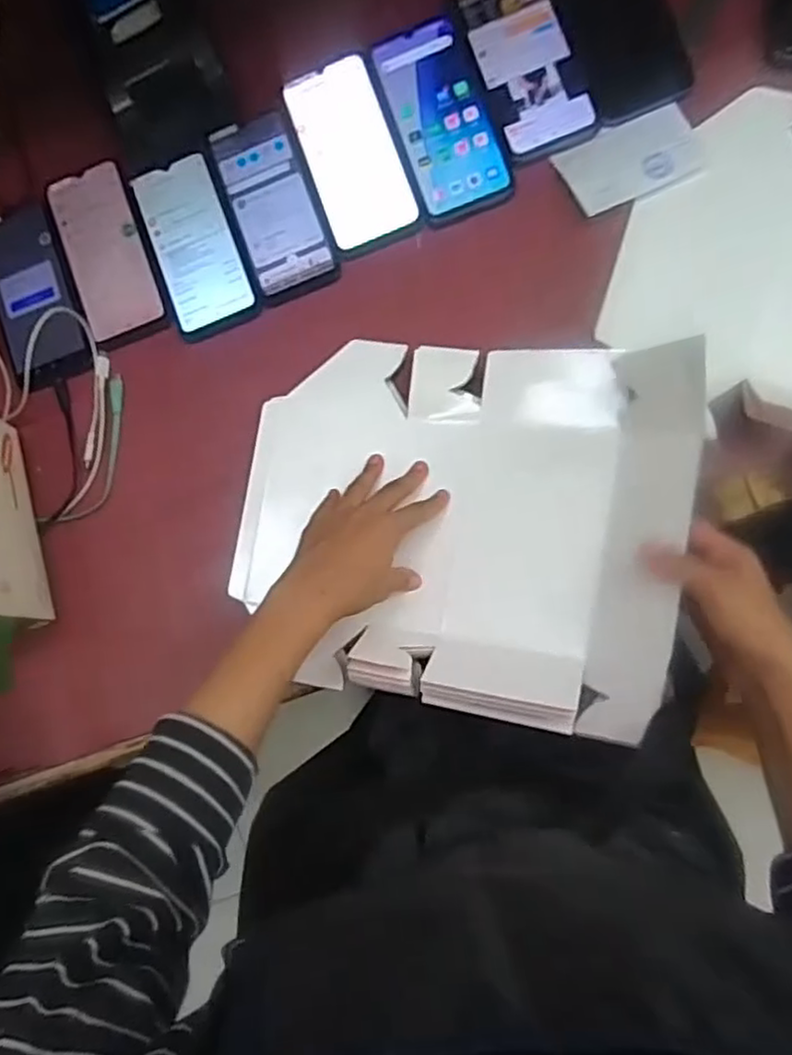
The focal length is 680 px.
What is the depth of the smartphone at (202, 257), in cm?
60.2
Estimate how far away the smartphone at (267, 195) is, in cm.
59.4
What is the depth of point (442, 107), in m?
0.576
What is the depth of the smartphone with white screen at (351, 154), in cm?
58.7
